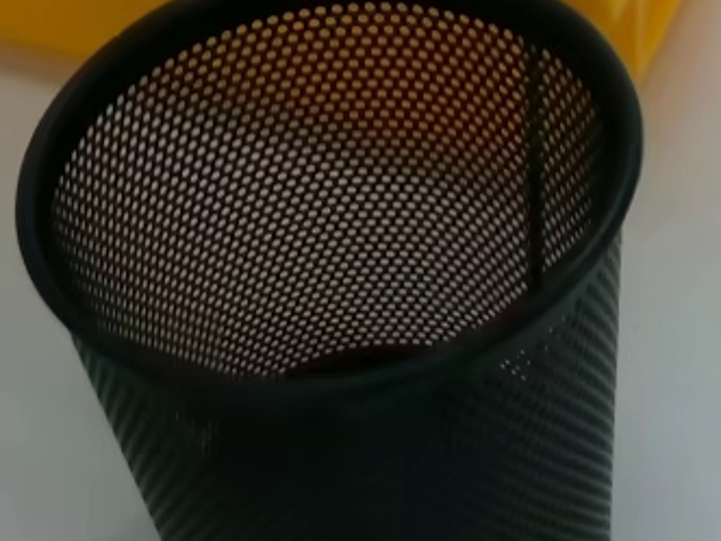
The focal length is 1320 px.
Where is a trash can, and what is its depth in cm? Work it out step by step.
Location: (385, 516)
Edge pixels: (61, 320), (613, 366)
Size in pixels = sqrt((613 - 61)^2 + (366 - 320)^2) = 554 px
True size ≈ 7.7 cm
Depth = focal length * true size / size in pixels = 1320 * 7.7 / 554 = 18.3 cm
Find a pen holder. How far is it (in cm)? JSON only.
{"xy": [355, 340], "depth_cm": 26.3}
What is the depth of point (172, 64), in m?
0.20
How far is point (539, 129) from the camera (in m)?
0.20
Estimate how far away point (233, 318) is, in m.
0.24
